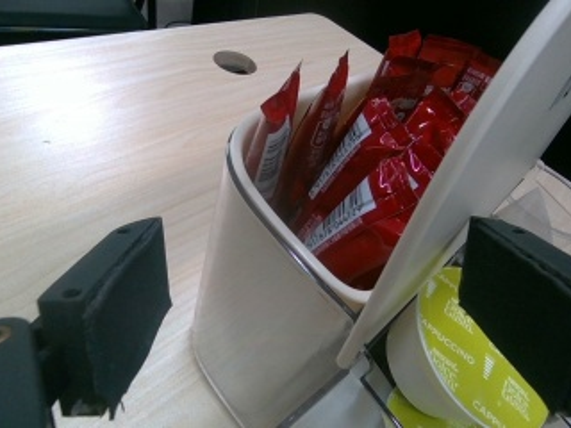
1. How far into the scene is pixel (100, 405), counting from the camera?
Approximately 0.064 meters
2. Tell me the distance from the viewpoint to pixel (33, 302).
Approximately 0.200 meters
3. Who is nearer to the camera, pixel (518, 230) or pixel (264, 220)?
Pixel (518, 230)
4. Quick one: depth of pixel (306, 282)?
Approximately 0.102 meters
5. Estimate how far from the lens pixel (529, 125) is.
Approximately 0.076 meters
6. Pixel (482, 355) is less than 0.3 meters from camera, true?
Yes
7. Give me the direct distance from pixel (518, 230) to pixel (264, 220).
Approximately 0.060 meters
